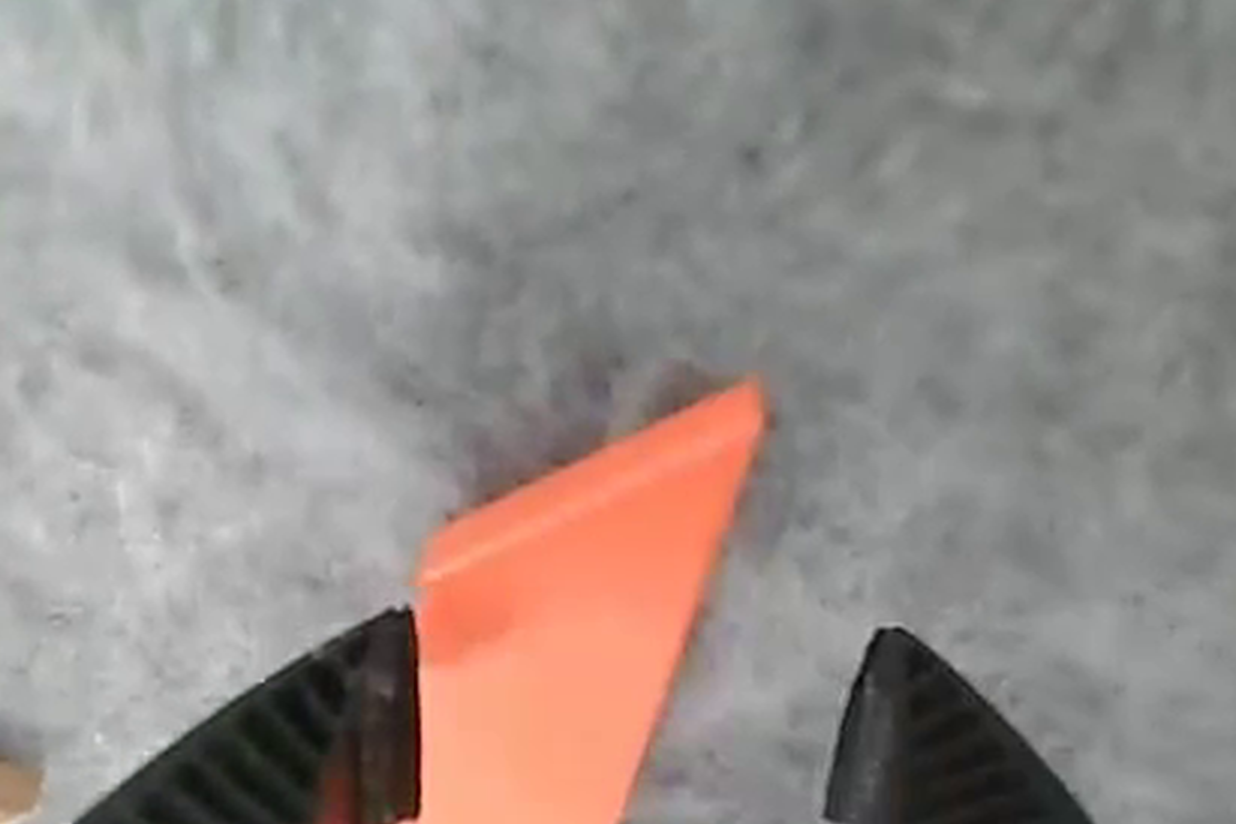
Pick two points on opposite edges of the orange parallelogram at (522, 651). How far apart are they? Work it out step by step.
True size ~ 2.8 cm
Endpoints: (413, 613), (665, 702)
Apparent size = sqrt((665 - 413)**2 + (702 - 613)**2) = 267 px
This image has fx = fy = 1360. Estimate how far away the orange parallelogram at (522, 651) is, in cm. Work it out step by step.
Distance from the camera = focal length * true size / apparent size = 1360 * 2.8 / 267 = 14.3 cm
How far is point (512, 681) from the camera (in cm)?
14.2
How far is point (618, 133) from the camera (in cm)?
12.2
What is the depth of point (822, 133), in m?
0.123
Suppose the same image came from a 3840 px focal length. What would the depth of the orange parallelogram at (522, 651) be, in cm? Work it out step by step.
Distance from the camera = focal length * true size / apparent size = 3840 * 2.8 / 267 = 40.3 cm
